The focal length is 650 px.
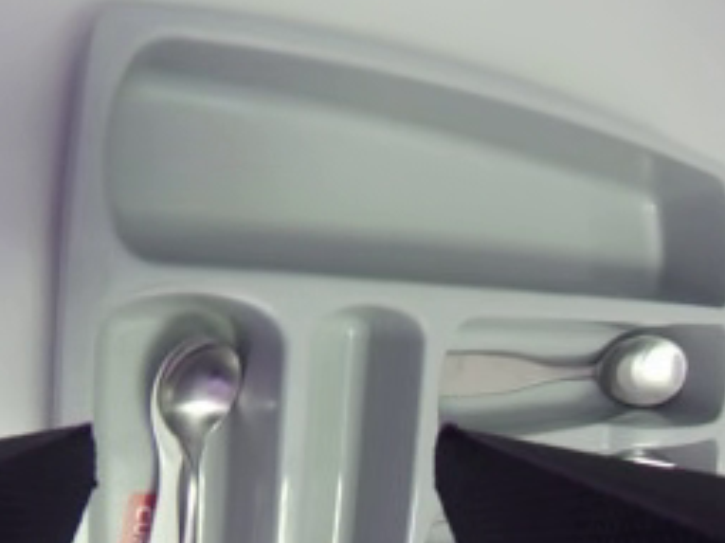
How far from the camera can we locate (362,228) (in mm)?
261

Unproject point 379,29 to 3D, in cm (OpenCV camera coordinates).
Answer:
(1.0, -10.7, 27.3)

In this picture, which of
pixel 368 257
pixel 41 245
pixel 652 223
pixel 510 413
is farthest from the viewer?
pixel 652 223

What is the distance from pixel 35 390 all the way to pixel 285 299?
0.089 meters

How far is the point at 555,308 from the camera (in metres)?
0.252

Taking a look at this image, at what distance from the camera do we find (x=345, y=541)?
0.779ft

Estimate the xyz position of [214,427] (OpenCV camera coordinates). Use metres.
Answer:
(-0.050, 0.054, 0.213)

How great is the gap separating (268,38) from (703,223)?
0.290m

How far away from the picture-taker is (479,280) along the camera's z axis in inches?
11.60

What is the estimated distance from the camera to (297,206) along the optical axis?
0.245 metres

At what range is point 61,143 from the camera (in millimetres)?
197

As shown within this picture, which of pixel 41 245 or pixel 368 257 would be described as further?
pixel 368 257

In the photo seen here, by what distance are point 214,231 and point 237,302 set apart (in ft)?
0.141

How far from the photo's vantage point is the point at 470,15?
1.000 ft

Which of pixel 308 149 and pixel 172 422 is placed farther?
pixel 308 149

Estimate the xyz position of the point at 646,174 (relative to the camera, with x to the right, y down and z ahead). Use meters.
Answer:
(0.162, -0.054, 0.339)

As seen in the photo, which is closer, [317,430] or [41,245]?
[41,245]

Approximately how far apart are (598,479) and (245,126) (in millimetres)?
195

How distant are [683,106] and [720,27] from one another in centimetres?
14.4

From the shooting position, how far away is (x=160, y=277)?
180mm

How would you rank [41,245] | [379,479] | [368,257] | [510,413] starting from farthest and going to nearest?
1. [510,413]
2. [368,257]
3. [379,479]
4. [41,245]

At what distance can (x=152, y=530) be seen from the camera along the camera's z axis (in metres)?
0.202

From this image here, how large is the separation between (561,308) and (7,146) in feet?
0.706
